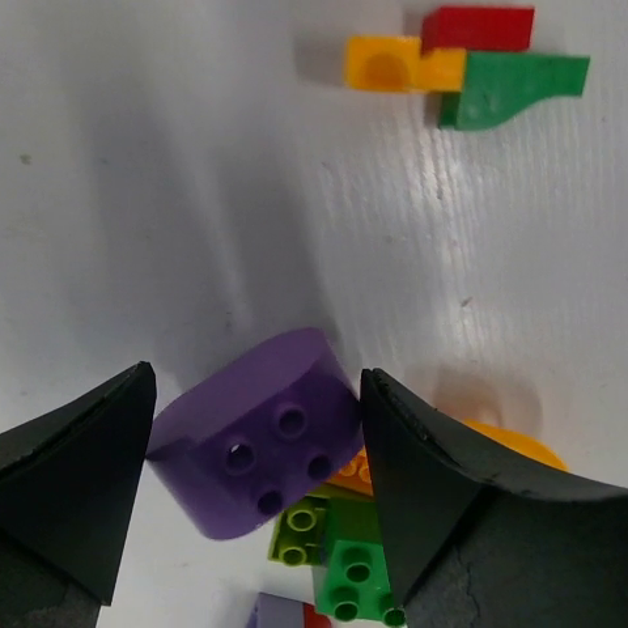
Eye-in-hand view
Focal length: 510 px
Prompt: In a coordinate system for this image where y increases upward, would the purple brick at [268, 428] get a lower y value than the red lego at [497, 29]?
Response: yes

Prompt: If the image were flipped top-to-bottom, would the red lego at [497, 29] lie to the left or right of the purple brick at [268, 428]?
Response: right

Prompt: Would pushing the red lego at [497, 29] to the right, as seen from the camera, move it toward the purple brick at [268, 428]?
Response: no

